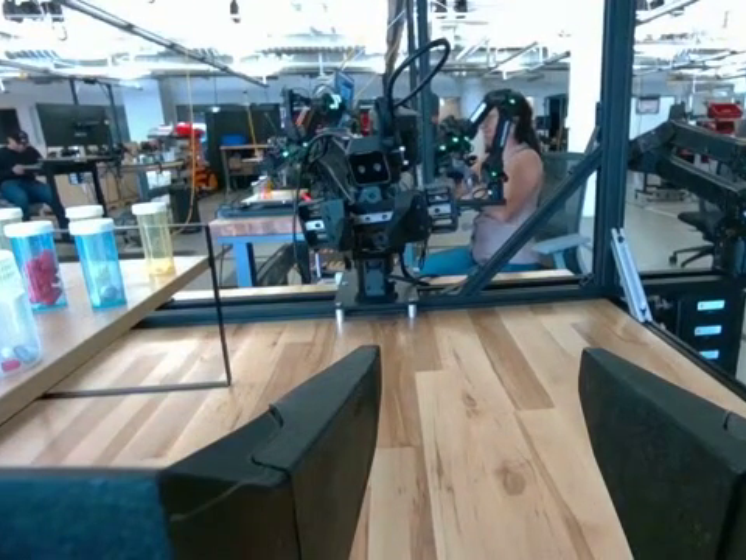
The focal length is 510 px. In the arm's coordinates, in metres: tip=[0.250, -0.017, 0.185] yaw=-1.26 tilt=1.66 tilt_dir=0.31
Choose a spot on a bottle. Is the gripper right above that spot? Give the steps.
Bottle: pixel (28, 234)
Going straight down, the gripper lands: below the picture
Gap right in the picture ≈ -0.302 m
Gap up in the picture ≈ 0.245 m
Picture right, in the arm's axes = (cos(yaw), sin(yaw)) = (cos(-1.26), sin(-1.26)) = (0.306, -0.952)
Picture up, in the arm's axes = (-sin(yaw), cos(yaw)) = (0.952, 0.306)
Move = gap right · picture right + gap up · picture up = -0.302 · (0.306, -0.952) + 0.245 · (0.952, 0.306) = (0.141, 0.362) m
Goal = tip + move = (0.250, -0.017) + (0.141, 0.362) = (0.391, 0.345) m
Distance to move = √(0.141² + 0.362²) = 0.388 m
Lined up (within 0.02 m)? 0.388 ≥ 0.02, so no
